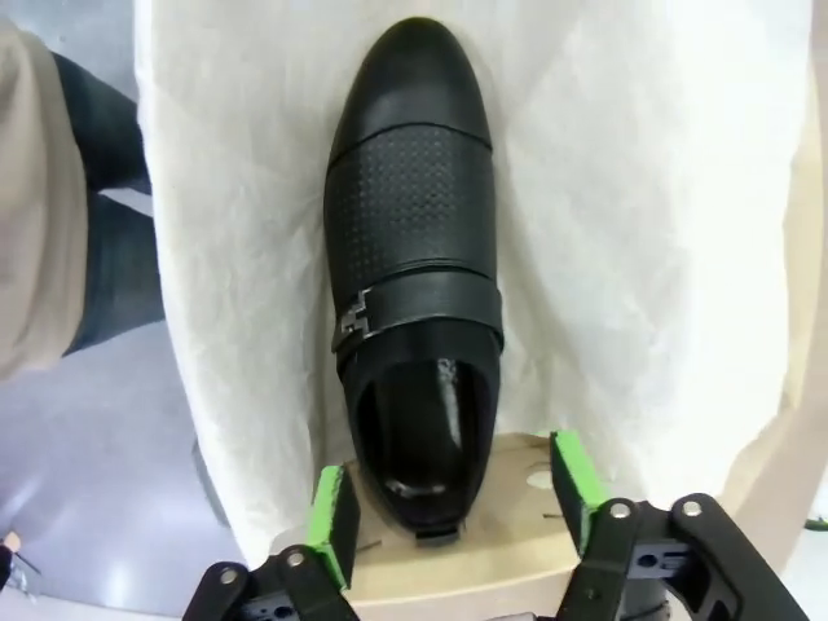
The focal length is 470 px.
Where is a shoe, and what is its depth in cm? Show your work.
Location: (409, 184)
Edge pixels: (332, 285), (496, 276)
Size in the image = sqrt((496 - 332)^2 + (285 - 276)^2) = 164 px
Actual size: about 7.5 cm
Distance = focal length * actual size / size in the image = 470 * 7.5 / 164 = 21.5 cm
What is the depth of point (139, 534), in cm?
141.4
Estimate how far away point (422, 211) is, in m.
0.199
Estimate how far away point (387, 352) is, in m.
0.195
